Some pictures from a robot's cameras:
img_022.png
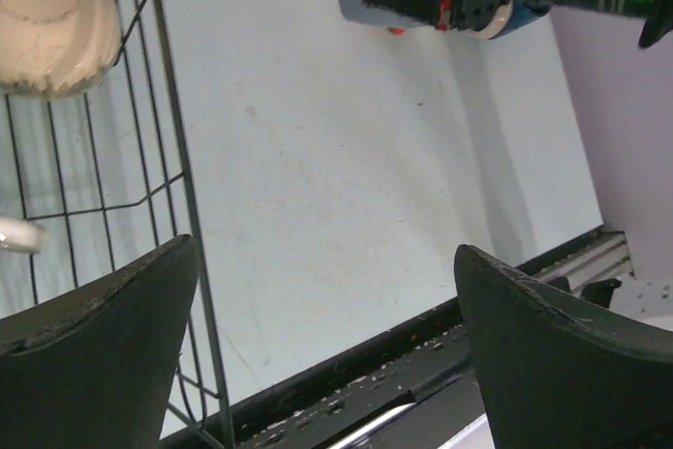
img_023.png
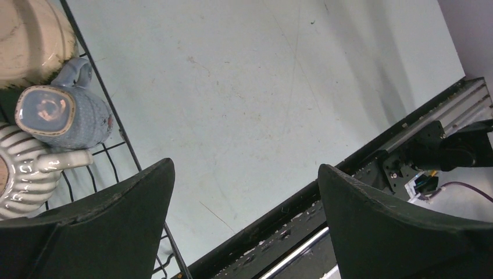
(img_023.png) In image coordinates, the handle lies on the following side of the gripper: left.
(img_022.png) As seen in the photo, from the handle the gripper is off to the right.
